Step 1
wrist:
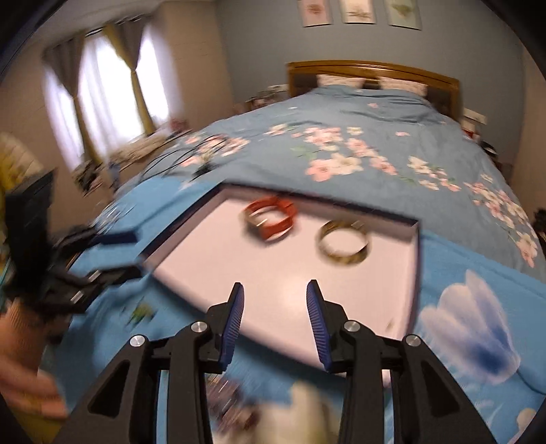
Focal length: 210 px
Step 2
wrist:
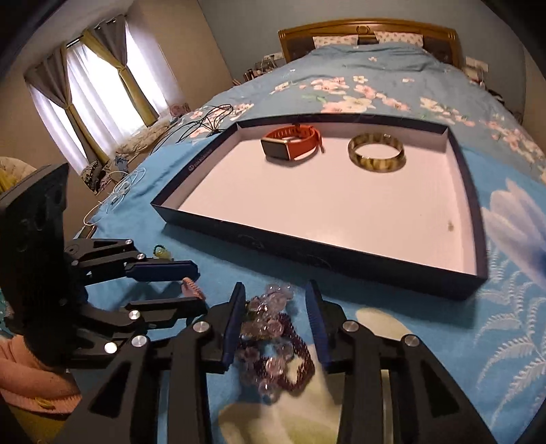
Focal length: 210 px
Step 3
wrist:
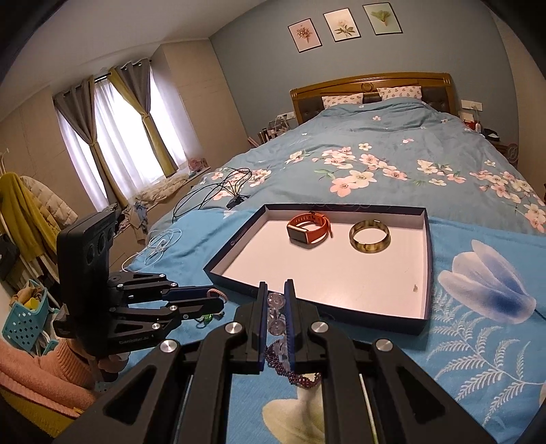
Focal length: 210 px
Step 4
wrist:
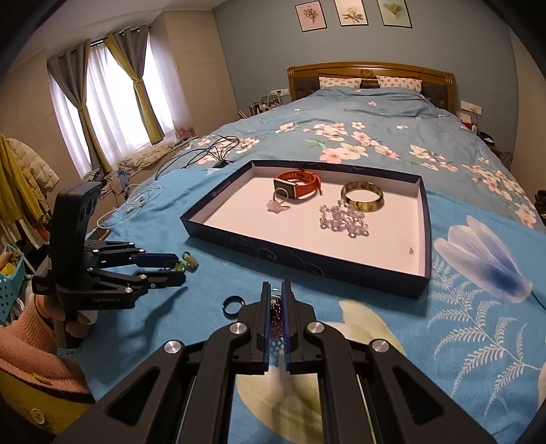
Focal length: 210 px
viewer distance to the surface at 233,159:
0.810 m
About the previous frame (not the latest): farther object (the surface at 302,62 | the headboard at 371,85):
the surface at 302,62
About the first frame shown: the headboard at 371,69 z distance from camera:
1.336 m
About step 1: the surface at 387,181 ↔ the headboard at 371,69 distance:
1.801 m
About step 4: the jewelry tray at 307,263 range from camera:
0.192 m
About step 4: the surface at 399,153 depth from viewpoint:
0.587 m
